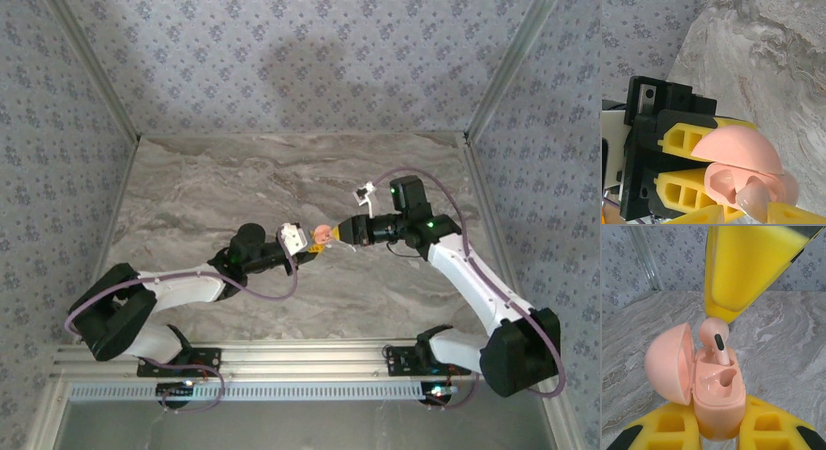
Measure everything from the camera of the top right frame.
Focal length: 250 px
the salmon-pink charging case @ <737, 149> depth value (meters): 0.103
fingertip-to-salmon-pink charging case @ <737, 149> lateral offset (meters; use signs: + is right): -0.004
